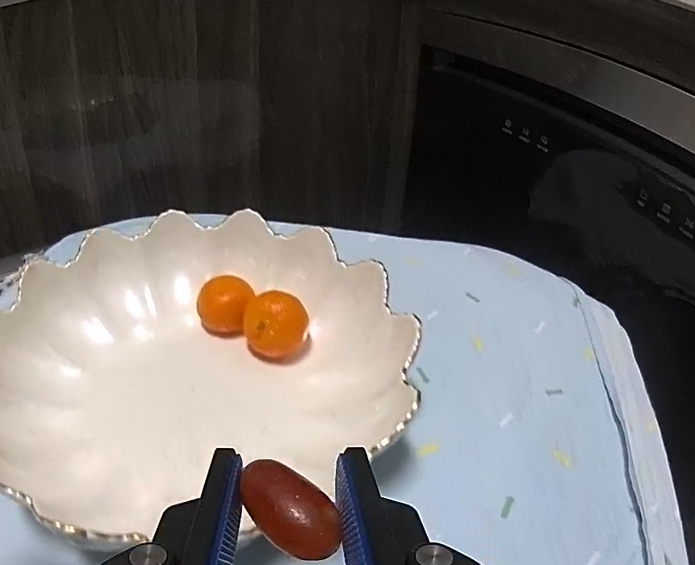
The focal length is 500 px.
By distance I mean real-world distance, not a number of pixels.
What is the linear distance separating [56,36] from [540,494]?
61.1 centimetres

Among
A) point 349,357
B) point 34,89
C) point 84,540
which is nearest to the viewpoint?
point 84,540

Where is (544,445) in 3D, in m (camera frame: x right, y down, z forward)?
(0.136, 0.106, 0.305)

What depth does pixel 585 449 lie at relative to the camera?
0.988 feet

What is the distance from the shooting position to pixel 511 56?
0.511 metres

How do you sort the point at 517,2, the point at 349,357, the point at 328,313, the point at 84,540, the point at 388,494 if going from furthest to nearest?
the point at 517,2
the point at 328,313
the point at 349,357
the point at 388,494
the point at 84,540

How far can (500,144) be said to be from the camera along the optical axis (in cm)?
57.4

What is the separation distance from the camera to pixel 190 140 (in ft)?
1.926

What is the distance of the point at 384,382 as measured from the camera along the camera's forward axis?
0.293 meters

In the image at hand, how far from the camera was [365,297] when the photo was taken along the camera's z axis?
343mm

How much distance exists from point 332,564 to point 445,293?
0.266m

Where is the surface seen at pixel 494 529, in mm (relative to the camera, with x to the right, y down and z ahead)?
(89, 139, 253)

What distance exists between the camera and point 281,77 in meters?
0.605

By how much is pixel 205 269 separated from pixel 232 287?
46 mm

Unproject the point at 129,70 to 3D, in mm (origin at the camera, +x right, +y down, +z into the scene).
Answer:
(-241, -250, 495)

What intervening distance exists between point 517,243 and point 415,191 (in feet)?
0.661

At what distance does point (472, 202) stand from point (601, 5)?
321 mm

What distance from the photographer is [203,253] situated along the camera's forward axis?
390 millimetres

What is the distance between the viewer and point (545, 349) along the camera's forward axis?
38.4 cm

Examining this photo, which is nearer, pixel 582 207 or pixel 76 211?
pixel 582 207

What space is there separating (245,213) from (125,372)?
15.8 centimetres

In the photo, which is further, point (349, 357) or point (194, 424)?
point (349, 357)

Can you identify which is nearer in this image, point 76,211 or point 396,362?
point 396,362
